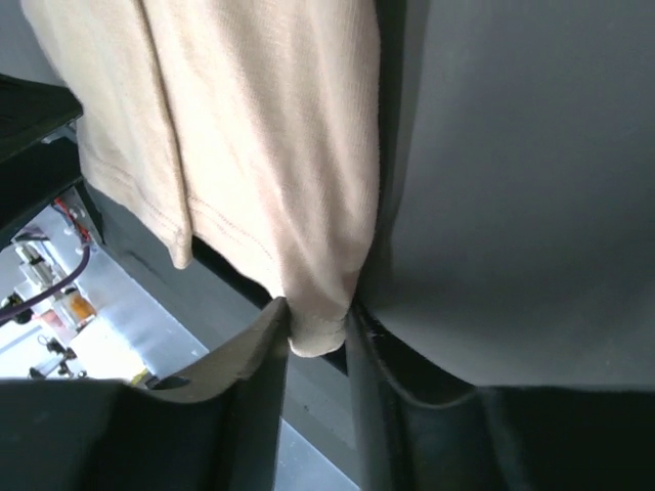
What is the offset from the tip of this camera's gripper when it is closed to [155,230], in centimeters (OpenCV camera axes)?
(-8.6, -3.0, 5.9)

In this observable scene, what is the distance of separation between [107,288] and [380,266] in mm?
511

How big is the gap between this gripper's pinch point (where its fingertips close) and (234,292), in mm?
88

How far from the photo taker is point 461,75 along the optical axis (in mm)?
77

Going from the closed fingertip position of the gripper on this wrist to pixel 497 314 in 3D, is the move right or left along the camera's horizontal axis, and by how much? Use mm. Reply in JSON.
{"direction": "right", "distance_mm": 49}

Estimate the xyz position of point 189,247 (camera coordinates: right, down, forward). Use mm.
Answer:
(-68, -1, 199)

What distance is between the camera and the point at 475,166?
8.6cm

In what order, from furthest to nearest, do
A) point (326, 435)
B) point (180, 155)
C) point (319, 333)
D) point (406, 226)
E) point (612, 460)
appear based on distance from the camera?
1. point (326, 435)
2. point (180, 155)
3. point (319, 333)
4. point (406, 226)
5. point (612, 460)

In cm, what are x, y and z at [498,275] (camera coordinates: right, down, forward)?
(4.2, 0.7, 9.8)

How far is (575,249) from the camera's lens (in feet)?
0.266

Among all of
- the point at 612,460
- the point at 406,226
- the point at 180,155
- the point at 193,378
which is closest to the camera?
the point at 612,460

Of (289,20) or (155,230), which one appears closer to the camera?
(289,20)

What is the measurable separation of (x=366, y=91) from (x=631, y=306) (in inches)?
2.77

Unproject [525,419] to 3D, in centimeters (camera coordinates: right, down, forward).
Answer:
(1.6, 1.4, 3.2)

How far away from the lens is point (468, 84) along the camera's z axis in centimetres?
7.7

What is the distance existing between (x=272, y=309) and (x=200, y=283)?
14.6cm

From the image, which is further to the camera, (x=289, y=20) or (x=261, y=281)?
(x=261, y=281)

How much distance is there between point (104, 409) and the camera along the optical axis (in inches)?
1.26

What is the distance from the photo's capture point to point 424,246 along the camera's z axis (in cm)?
11.0

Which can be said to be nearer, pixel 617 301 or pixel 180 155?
pixel 617 301

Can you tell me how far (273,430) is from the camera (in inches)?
3.84

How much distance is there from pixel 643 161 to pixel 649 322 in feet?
0.115

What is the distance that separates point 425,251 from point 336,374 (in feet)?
0.333

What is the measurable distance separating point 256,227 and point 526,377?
0.331 feet

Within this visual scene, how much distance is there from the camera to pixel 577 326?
0.091m

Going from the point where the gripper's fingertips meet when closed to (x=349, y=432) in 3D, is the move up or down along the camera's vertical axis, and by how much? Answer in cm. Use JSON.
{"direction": "down", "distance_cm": 8.0}

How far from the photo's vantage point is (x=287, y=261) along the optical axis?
12.7cm
